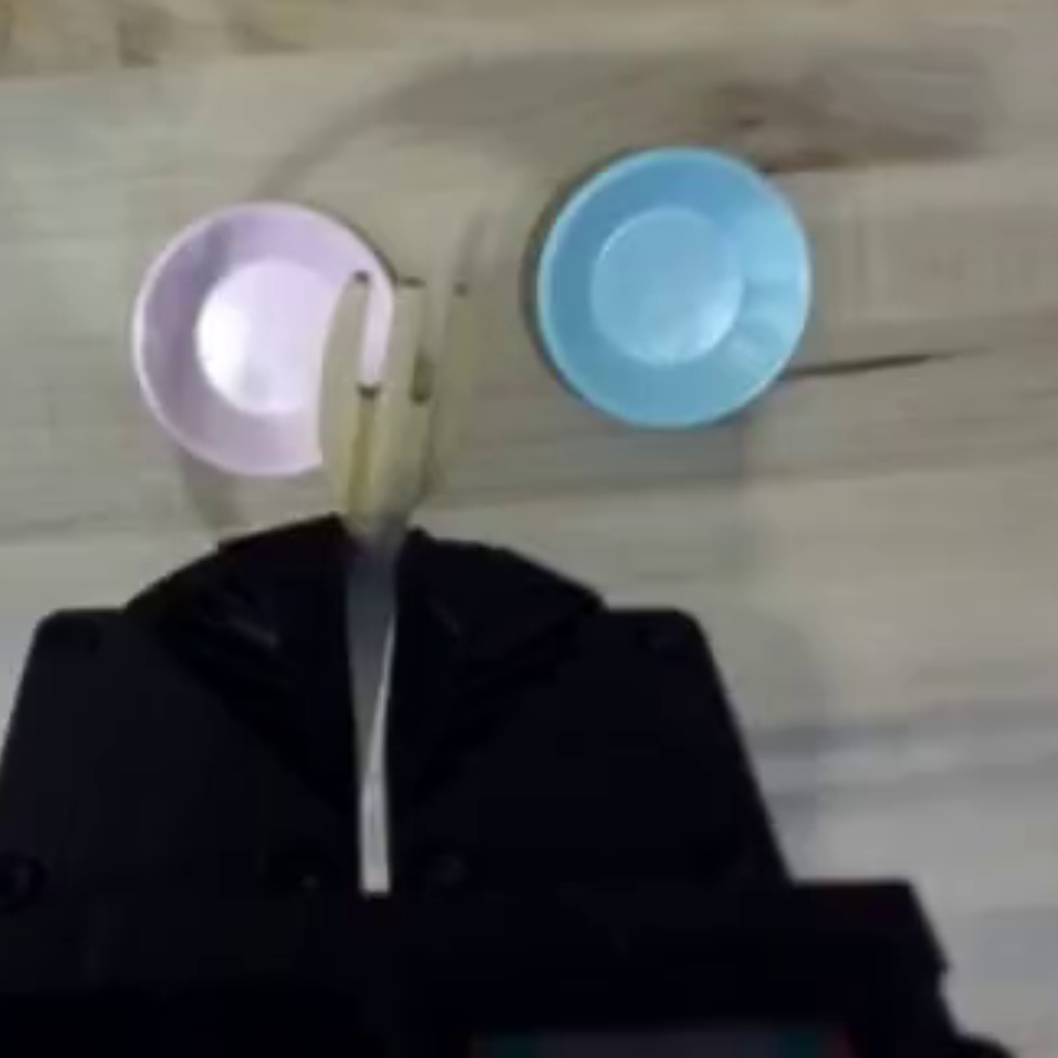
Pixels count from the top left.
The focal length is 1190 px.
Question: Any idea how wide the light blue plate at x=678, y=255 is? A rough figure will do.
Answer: 78 millimetres

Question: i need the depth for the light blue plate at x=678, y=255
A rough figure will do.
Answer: 346 millimetres

